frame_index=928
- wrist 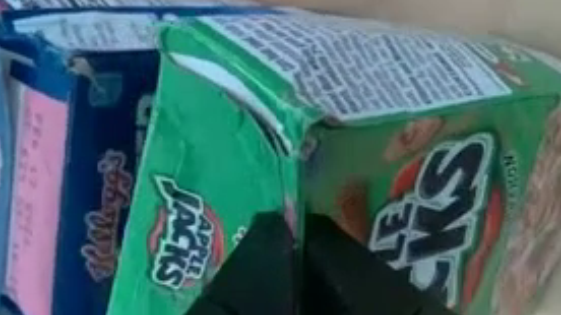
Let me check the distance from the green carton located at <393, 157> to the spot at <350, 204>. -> 10 mm
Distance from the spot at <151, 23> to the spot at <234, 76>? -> 72 mm
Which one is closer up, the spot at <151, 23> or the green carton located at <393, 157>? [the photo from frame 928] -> The green carton located at <393, 157>
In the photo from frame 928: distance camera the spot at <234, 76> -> 98 mm
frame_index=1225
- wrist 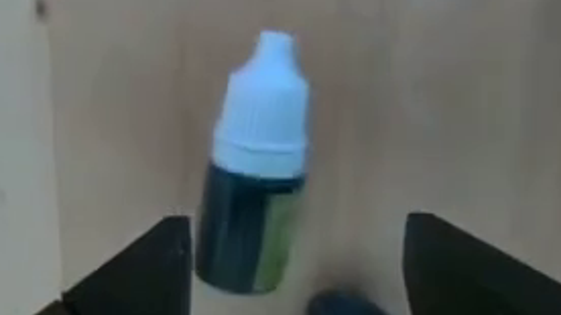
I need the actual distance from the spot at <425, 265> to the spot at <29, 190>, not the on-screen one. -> 85 mm
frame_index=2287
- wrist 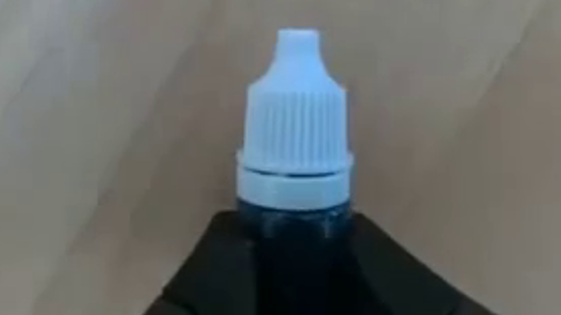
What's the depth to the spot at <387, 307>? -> 74 mm
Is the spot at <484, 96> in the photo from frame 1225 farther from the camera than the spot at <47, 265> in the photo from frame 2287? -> Yes
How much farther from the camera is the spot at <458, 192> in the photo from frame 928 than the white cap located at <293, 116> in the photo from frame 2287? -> 32 mm
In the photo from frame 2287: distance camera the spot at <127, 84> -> 104 mm
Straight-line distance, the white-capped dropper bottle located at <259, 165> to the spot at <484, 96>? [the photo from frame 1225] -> 46 mm
